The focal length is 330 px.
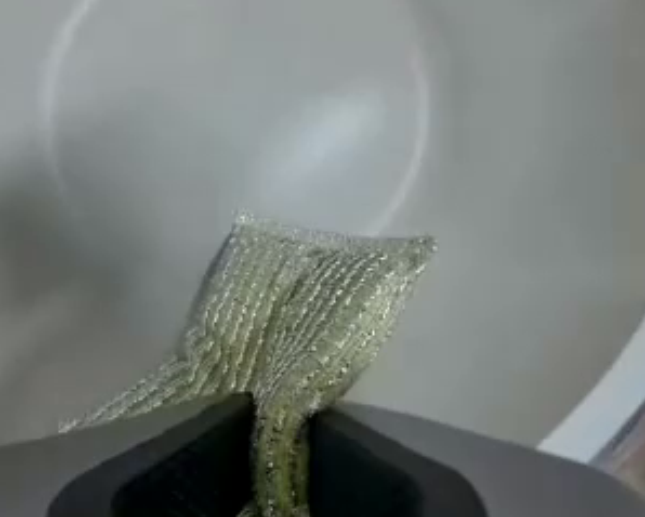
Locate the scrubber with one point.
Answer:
[308, 303]

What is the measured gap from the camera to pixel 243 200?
0.477ft

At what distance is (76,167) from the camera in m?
0.119

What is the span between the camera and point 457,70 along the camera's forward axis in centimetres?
14.3

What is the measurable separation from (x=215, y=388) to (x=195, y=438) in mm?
40

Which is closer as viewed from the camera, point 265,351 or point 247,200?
point 265,351

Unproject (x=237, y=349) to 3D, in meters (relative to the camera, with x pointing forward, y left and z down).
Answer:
(0.114, 0.030, 0.033)

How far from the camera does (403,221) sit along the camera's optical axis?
0.168 m

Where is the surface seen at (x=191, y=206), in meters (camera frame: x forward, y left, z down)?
(0.139, 0.059, -0.023)

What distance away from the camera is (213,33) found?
0.124 m

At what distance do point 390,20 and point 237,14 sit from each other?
7.4 cm

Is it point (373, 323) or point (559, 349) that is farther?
point (559, 349)

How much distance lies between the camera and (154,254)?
0.140 m

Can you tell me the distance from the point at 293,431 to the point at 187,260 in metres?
0.089

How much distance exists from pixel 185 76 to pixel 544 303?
0.253 metres

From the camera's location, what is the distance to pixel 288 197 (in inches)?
5.93

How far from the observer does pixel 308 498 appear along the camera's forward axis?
0.323 ft

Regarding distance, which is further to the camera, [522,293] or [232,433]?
[522,293]
